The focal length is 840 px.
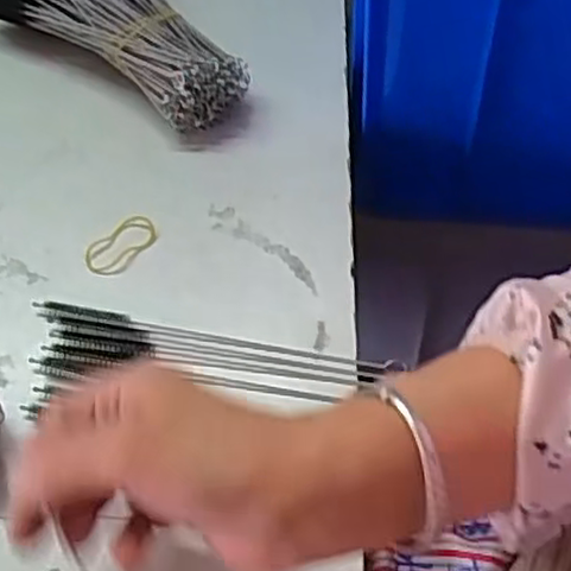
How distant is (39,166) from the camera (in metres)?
0.515

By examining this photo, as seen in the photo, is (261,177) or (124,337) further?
(261,177)

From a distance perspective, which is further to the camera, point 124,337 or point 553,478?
point 124,337

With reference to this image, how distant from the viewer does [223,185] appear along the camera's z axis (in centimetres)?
49.5

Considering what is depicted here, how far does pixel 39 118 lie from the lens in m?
0.538

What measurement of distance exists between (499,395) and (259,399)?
0.146 meters

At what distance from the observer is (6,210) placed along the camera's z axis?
492 mm

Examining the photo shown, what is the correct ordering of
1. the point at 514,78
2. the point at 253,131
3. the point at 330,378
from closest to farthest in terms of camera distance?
the point at 330,378
the point at 514,78
the point at 253,131

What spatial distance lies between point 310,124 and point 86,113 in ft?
0.479

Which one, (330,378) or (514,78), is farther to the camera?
(514,78)

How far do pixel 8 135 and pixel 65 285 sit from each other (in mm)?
133

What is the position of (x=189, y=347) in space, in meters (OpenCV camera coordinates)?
(-0.050, 0.032, 0.435)

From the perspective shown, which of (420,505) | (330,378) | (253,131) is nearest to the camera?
(420,505)

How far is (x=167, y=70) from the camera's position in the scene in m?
0.500

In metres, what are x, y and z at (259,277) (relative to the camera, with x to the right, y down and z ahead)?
(-0.014, -0.005, 0.463)

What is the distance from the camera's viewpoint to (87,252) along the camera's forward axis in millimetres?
471

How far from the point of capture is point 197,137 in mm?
520

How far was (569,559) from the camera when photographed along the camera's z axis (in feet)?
1.285

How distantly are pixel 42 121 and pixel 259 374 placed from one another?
0.774 ft

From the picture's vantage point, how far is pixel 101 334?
1.439 ft

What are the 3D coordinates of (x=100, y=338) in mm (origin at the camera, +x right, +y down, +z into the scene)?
(-97, 28, 437)

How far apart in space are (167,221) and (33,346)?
0.346 feet

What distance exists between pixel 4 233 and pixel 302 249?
0.173 meters
